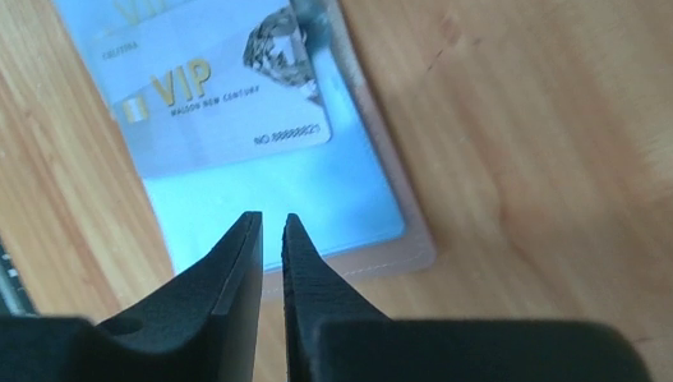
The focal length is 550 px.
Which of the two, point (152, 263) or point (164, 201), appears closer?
point (164, 201)

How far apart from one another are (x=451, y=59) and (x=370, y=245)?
0.062 m

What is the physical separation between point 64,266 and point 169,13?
0.155 m

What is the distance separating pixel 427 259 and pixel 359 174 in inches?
1.33

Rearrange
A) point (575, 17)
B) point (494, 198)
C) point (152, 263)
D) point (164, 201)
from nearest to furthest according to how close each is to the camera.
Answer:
point (575, 17)
point (494, 198)
point (164, 201)
point (152, 263)

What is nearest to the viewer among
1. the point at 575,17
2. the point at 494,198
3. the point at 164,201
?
the point at 575,17

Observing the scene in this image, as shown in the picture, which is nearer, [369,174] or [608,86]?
[608,86]

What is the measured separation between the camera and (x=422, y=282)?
17.9 centimetres

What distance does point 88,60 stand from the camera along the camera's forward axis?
0.638ft

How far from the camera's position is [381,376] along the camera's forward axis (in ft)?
0.106

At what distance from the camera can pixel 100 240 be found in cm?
24.7

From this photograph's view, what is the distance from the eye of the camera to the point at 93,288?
0.849 ft

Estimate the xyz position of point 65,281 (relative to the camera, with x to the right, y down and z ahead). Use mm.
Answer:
(-136, 46, 269)

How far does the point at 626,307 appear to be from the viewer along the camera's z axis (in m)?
0.154

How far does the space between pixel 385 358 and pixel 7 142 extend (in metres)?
0.283

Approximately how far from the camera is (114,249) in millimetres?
244

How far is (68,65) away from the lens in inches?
8.78

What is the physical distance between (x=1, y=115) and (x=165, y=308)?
0.749 feet

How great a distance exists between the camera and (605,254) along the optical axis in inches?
5.98

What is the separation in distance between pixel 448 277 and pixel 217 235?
0.082 meters

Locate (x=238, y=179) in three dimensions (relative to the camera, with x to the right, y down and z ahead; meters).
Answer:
(-0.034, -0.004, 0.187)

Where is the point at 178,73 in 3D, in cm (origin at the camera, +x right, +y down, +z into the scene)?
(-5.4, -4.0, 18.0)
